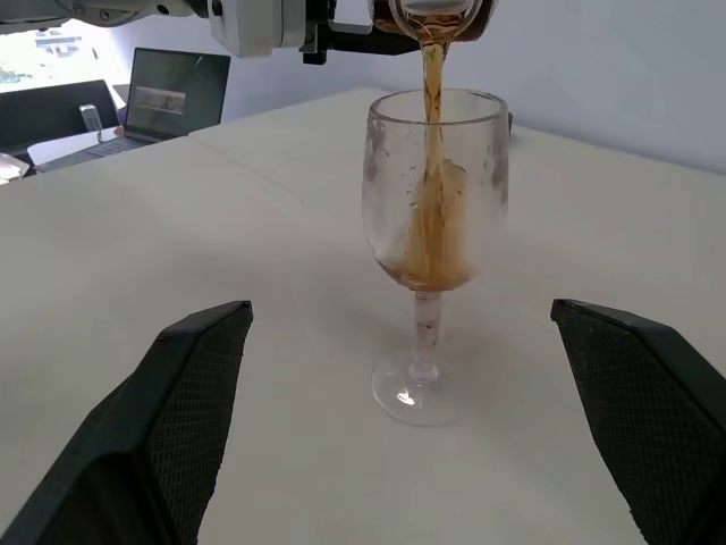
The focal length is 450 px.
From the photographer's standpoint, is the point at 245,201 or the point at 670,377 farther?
the point at 245,201

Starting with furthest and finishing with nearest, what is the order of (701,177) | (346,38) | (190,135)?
(190,135) → (701,177) → (346,38)

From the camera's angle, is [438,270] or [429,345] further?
[429,345]

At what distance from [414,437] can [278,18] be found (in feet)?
0.71

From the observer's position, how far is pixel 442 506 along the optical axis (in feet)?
0.71

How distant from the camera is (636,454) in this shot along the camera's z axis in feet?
0.24

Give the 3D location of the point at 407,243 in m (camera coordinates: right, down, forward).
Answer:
(0.023, -0.013, 0.202)

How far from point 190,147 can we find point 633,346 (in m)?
0.68

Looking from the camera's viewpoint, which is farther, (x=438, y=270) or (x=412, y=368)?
(x=412, y=368)

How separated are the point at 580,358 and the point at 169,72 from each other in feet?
3.54

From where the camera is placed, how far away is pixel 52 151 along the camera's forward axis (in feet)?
3.23

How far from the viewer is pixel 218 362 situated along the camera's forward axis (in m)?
0.08

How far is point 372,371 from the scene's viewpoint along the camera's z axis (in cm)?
28.9

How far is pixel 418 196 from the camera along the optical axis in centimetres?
18.9

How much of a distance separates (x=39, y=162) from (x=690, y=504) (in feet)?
3.81

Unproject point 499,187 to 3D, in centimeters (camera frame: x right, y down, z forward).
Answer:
(6.2, -3.7, 19.4)

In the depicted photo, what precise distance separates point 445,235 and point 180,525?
155 mm

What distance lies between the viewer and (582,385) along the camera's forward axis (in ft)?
0.30

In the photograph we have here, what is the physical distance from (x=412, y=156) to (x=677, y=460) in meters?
0.14

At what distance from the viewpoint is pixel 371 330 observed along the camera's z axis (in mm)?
320

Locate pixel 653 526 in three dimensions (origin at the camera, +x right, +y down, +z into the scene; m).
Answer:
(0.047, 0.040, 0.069)

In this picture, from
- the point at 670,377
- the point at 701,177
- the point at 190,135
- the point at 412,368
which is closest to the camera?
the point at 670,377

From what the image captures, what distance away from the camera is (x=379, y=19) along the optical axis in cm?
20.8
